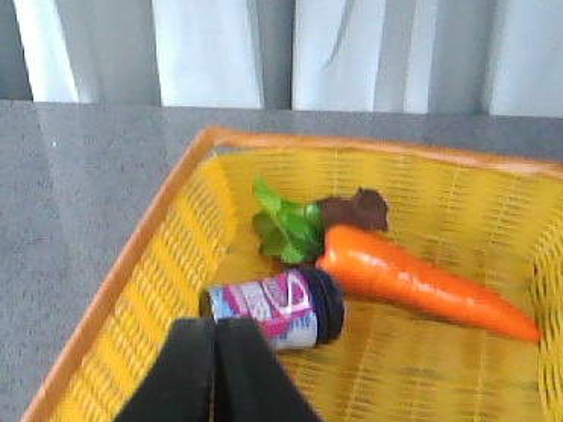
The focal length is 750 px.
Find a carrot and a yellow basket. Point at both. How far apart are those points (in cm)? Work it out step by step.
Carrot: pixel (372, 267), depth ≈ 46.7 cm
Yellow basket: pixel (412, 389), depth ≈ 44.2 cm
Offset in the image plane ≈ 7.1 cm
Depth offset = 46.7 − 44.2 = 2.5 cm
Straight-line distance = √(offset in the image plane² + depth offset²) = √(7.1² + 2.5²) = 7.5 cm
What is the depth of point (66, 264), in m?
0.558
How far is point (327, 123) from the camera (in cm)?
69.9
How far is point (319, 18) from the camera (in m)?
0.663
